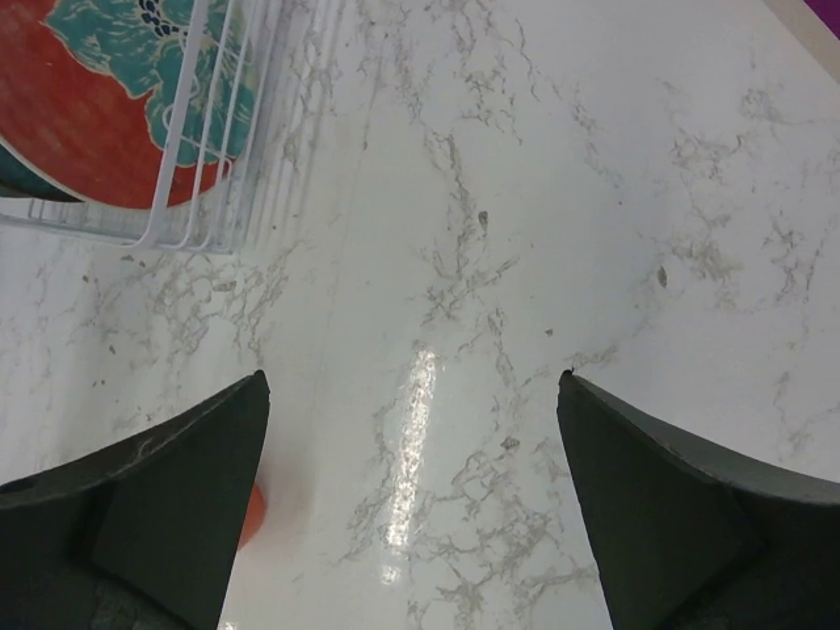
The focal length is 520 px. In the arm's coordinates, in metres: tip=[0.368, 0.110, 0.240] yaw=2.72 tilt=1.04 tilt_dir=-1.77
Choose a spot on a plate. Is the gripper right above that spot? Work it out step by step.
Plate: pixel (92, 66)
Spot straight below the gripper: (527, 385)
Offset right in the picture ≈ -0.290 m
Offset up in the picture ≈ 0.235 m
Picture right, in the arm's axes = (cos(yaw), sin(yaw)) = (cos(2.72), sin(2.72)) = (-0.912, 0.409)
Picture up, in the arm's axes = (-sin(yaw), cos(yaw)) = (-0.409, -0.912)
Move = offset right × picture right + offset up × picture up = -0.290 × (-0.912, 0.409) + 0.235 × (-0.409, -0.912) = (0.168, -0.333) m
Target = tip + move = (0.368, 0.110) + (0.168, -0.333) = (0.536, -0.223) m
Distance to move = √(0.168² + (-0.333)²) = 0.373 m
Lined up (within 0.02 m)? 0.373 ≥ 0.02, so no
